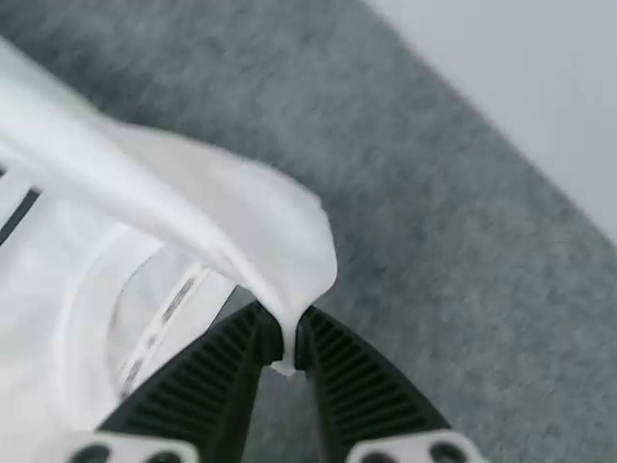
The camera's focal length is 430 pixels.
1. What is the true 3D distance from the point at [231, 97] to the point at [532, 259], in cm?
23.9 centimeters
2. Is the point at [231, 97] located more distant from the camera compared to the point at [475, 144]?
no
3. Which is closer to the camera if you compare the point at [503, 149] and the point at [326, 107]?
the point at [326, 107]
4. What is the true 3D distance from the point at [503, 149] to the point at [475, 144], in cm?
2.5 centimeters
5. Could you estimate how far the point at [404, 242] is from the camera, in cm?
27.9 centimeters
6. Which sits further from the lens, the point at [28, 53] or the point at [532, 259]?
the point at [532, 259]
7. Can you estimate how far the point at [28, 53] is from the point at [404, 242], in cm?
22.7 centimeters
